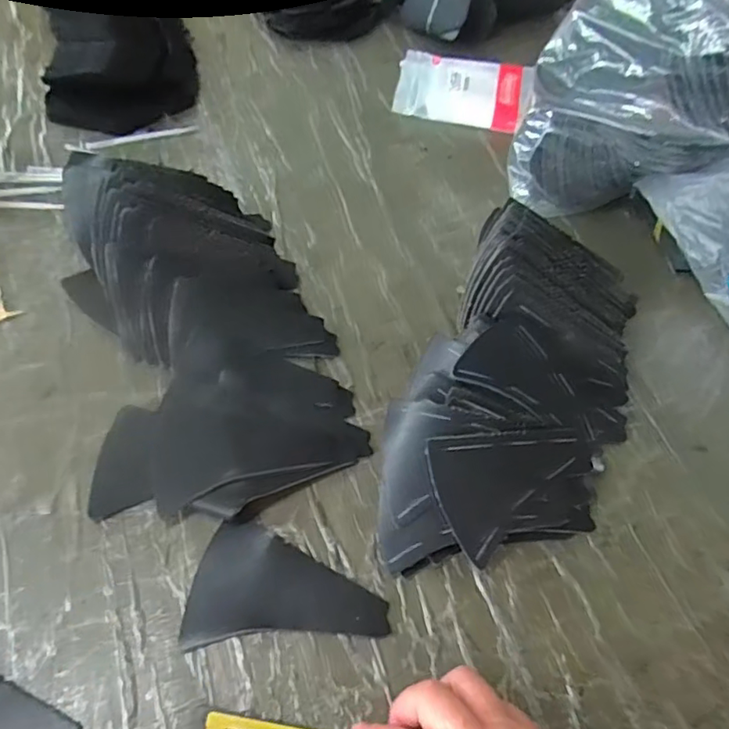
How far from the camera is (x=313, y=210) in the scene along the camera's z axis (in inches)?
22.19

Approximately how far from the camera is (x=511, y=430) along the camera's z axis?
39.9 centimetres

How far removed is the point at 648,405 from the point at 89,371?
44.2cm

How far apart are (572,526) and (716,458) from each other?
140 mm

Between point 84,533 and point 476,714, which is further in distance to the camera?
point 84,533

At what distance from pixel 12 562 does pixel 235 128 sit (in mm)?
459

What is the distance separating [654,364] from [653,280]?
96mm

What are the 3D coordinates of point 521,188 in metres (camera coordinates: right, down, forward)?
(0.154, -0.173, 0.571)

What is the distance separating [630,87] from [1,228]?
1.860 ft

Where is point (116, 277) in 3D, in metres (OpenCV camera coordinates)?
(-0.197, -0.069, 0.460)

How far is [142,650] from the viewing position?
0.34 metres

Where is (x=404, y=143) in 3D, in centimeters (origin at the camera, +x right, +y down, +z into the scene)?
(4.3, -24.0, 63.0)

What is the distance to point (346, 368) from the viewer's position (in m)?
0.47

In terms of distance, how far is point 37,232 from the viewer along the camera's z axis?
515mm

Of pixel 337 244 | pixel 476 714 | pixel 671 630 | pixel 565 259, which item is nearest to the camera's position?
pixel 476 714

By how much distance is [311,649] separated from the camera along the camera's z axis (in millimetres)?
351

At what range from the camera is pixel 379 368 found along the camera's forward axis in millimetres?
471

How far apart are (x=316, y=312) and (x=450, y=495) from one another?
0.20 metres

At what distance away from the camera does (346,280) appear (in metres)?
0.52

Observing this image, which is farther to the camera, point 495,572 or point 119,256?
point 119,256

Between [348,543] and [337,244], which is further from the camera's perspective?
[337,244]

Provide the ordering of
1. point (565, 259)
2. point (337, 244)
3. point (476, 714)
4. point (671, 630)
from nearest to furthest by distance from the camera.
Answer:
1. point (476, 714)
2. point (671, 630)
3. point (565, 259)
4. point (337, 244)

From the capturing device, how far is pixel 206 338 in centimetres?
45.9
